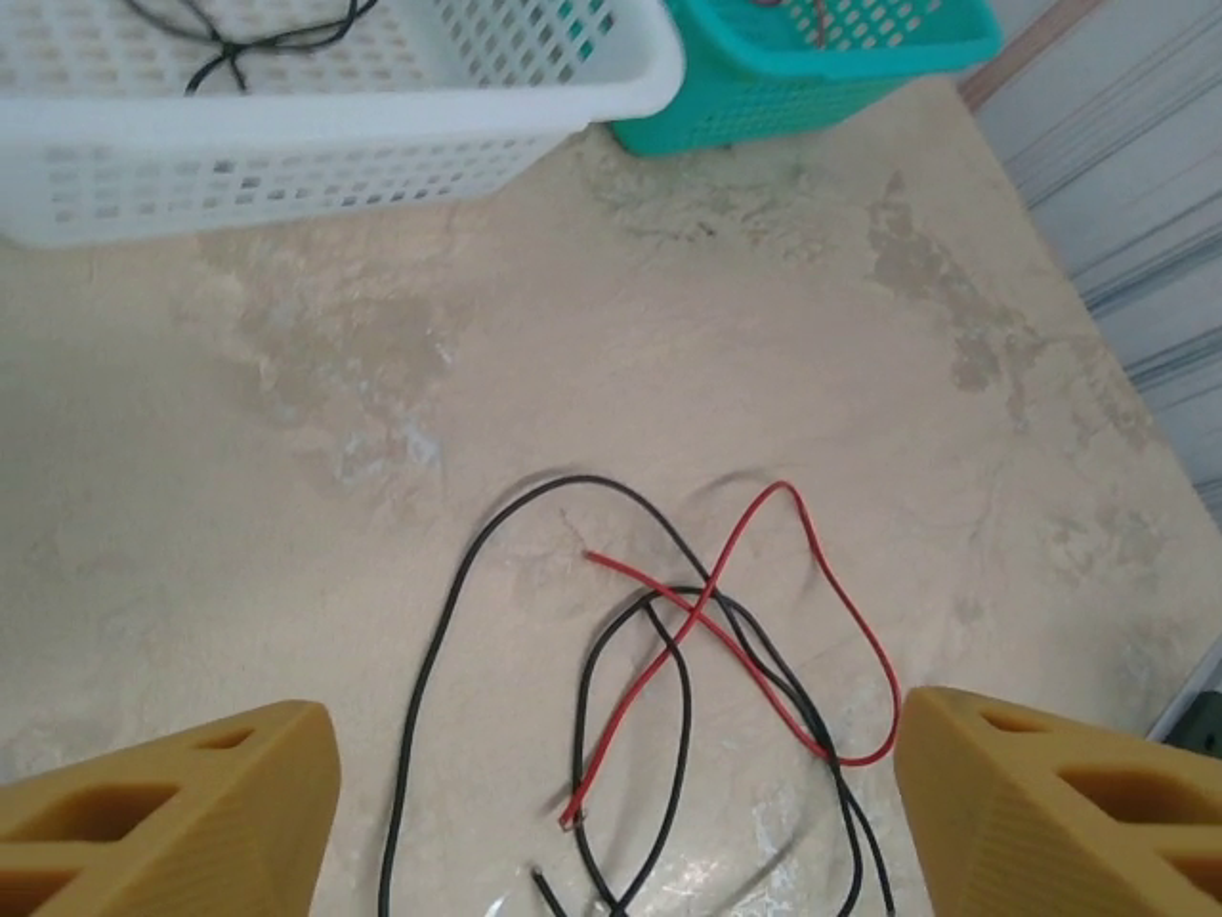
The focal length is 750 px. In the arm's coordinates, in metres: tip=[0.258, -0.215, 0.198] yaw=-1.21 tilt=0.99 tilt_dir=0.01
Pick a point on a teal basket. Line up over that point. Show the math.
Teal basket: pixel (760, 77)
Where the gripper would land: (343, 774)
Error right in the image ≈ 0.110 m
Error up in the image ≈ 0.271 m
Image right, in the arm's axes = (cos(yaw), sin(yaw)) = (cos(-1.21), sin(-1.21)) = (0.353, -0.936)
Image up, in the arm's axes = (-sin(yaw), cos(yaw)) = (0.936, 0.353)
Move = error right × image right + error up × image up = 0.110 × (0.353, -0.936) + 0.271 × (0.936, 0.353) = (0.292, -0.007) m
Goal = tip + move = (0.258, -0.215) + (0.292, -0.007) = (0.550, -0.222) m
Length of the move = √(0.292² + (-0.007)²) = 0.292 m
Lined up already (within 0.02 m)? 0.292 ≥ 0.02, so no
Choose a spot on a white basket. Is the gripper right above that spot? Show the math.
White basket: pixel (440, 96)
Where the gripper would land: (343, 774)
Error right in the image ≈ -0.020 m, after correcting for the viewing angle (in raw pixels, the point is right of the landing spot)
Error up in the image ≈ 0.181 m
Image right, in the arm's axes = (cos(yaw), sin(yaw)) = (cos(-1.21), sin(-1.21)) = (0.353, -0.936)
Image up, in the arm's axes = (-sin(yaw), cos(yaw)) = (0.936, 0.353)
Move = error right × image right + error up × image up = -0.020 × (0.353, -0.936) + 0.181 × (0.936, 0.353) = (0.162, 0.083) m
Goal = tip + move = (0.258, -0.215) + (0.162, 0.083) = (0.420, -0.132) m
Length of the move = √(0.162² + 0.083²) = 0.182 m
Lined up (within 0.02 m)? 0.182 ≥ 0.02, so no
